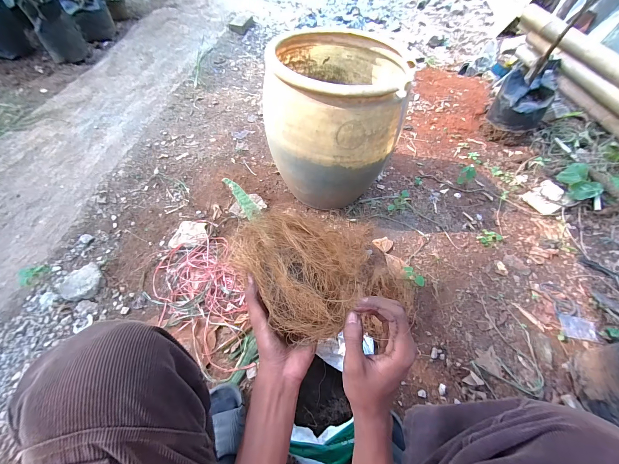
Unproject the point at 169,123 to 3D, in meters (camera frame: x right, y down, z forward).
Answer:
(-0.731, -0.565, 1.364)

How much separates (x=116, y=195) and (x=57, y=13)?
1.733 meters

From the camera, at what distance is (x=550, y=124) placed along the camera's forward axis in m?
1.373

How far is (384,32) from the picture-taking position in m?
2.291

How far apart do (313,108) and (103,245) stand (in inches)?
33.64

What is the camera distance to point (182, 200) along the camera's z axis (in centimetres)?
104.8

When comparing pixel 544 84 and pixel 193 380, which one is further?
pixel 544 84

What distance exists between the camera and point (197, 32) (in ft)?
6.835

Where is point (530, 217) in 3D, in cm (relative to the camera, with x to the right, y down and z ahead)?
(94.2, -6.1, 111.5)

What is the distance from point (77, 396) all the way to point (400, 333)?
0.943 ft

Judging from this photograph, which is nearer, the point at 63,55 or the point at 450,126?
the point at 450,126

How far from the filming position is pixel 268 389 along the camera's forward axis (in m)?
0.311

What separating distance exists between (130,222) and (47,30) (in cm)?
169.5

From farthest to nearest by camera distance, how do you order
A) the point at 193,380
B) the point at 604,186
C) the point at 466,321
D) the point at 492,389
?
the point at 604,186 > the point at 466,321 > the point at 492,389 > the point at 193,380

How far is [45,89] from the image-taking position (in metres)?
1.556

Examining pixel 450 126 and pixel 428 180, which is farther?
pixel 450 126

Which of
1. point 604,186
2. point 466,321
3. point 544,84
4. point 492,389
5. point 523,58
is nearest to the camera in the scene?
point 492,389

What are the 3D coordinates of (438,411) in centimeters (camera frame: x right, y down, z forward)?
(21.7, 30.2, 43.9)

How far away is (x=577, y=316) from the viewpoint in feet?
2.867

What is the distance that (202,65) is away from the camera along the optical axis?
1763 millimetres

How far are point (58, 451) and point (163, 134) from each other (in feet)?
4.533

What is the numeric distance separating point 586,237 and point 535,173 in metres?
0.337

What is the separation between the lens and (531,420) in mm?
270
